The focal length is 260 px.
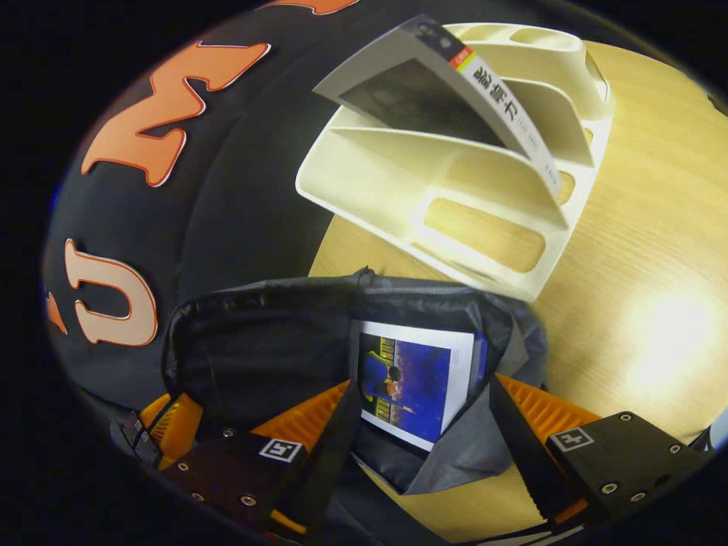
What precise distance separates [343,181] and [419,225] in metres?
0.124

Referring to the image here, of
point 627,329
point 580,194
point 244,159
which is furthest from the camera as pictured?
point 244,159

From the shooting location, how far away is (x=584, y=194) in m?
0.167

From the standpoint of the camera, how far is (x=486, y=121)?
126 mm

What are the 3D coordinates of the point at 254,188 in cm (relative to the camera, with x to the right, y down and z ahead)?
(-21.7, -18.2, 42.9)

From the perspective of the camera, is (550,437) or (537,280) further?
(537,280)

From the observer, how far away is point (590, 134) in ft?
0.505

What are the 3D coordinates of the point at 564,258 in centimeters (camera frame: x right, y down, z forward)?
(18.7, -1.7, 18.3)

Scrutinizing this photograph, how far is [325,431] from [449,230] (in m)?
0.272

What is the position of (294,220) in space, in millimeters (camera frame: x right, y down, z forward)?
(-156, -130, 533)

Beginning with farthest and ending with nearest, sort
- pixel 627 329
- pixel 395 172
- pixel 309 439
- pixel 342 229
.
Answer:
pixel 342 229
pixel 395 172
pixel 627 329
pixel 309 439

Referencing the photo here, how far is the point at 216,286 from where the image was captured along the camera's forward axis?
18.94 inches

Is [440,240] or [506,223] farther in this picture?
[440,240]

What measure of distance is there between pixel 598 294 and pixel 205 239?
1.988ft

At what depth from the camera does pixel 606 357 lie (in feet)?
0.434

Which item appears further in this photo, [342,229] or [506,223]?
[342,229]

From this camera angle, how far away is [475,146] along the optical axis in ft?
0.434

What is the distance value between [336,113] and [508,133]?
0.186 m

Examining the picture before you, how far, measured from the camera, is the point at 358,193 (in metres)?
0.286

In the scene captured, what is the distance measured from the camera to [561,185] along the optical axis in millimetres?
182

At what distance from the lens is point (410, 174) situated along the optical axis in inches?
12.08

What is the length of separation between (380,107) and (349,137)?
2.59 inches

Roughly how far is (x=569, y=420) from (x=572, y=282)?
17.1 centimetres
